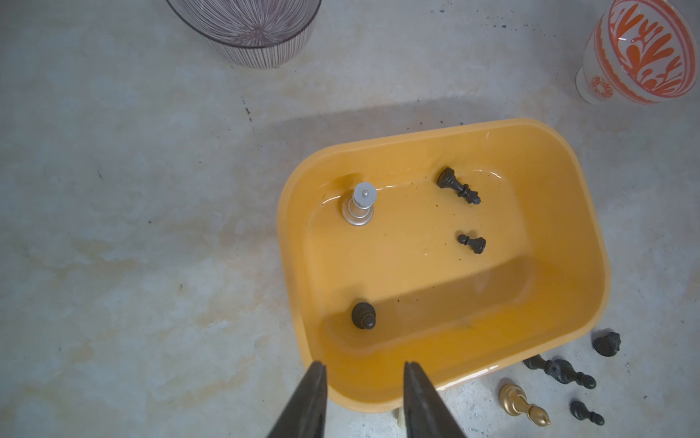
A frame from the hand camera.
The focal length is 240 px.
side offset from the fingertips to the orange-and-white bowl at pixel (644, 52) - right 327 millimeters
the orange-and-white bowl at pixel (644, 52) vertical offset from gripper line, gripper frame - up 131 millimeters
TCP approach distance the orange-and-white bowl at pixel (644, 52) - 270 millimeters
